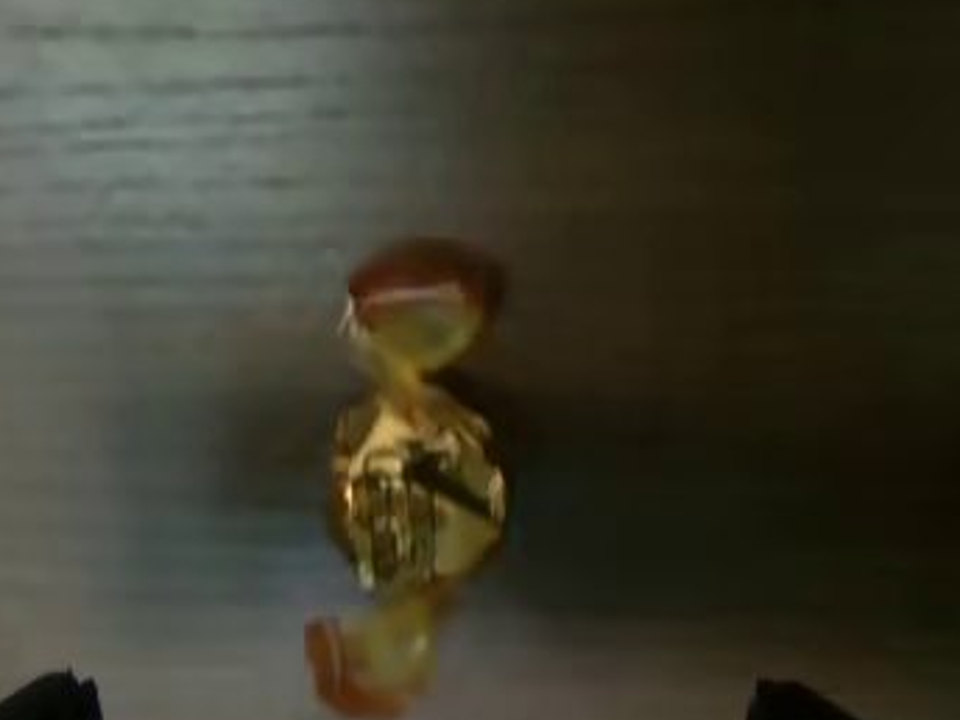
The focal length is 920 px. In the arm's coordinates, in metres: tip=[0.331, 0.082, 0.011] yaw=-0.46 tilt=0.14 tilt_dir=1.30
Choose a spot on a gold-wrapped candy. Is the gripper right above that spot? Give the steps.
Gold-wrapped candy: pixel (411, 492)
Spot straight below the gripper: (441, 604)
Offset right in the picture ~ -0.004 m
Offset up in the picture ~ 0.016 m
Picture right, in the arm's axes = (cos(yaw), sin(yaw)) = (cos(-0.46), sin(-0.46)) = (0.896, -0.444)
Picture up, in the arm's axes = (-sin(yaw), cos(yaw)) = (0.444, 0.896)
Move = offset right * picture right + offset up * picture up = -0.004 * (0.896, -0.444) + 0.016 * (0.444, 0.896) = (0.004, 0.016) m
Goal = tip + move = (0.331, 0.082) + (0.004, 0.016) = (0.335, 0.098) m
Length of the move = sqrt(0.004**2 + 0.016**2) = 0.016 m
Lined up (within 0.02 m)? 0.016 < 0.02, so yes
